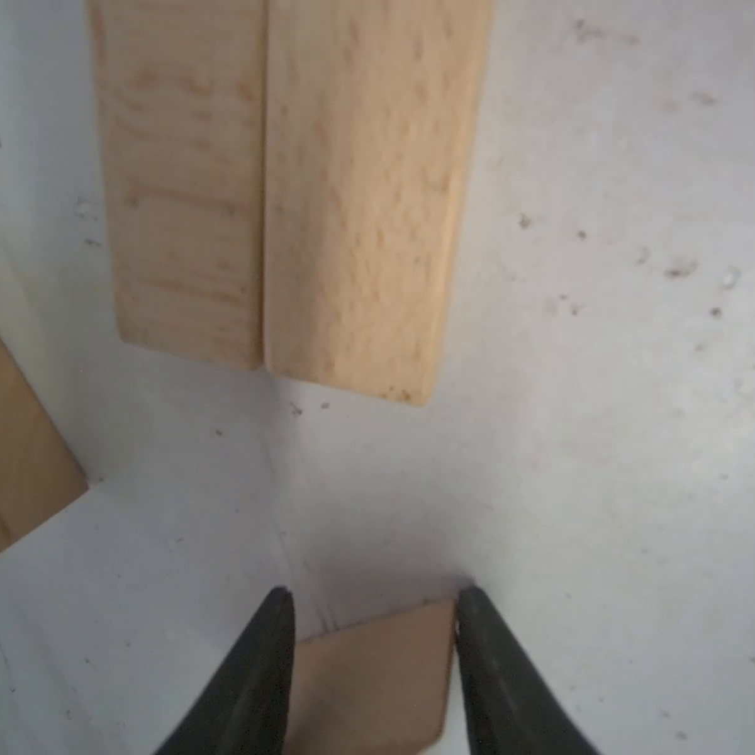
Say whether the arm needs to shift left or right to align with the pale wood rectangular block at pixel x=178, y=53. Should be left.
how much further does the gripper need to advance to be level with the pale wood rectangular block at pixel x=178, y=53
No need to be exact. About 1 cm.
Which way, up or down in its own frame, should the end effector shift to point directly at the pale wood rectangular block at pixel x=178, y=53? Move up.
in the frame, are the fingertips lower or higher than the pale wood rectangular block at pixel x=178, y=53 In the frame, the fingertips appear lower than the pale wood rectangular block at pixel x=178, y=53.
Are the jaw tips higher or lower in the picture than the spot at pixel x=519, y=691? The jaw tips are higher in the picture.
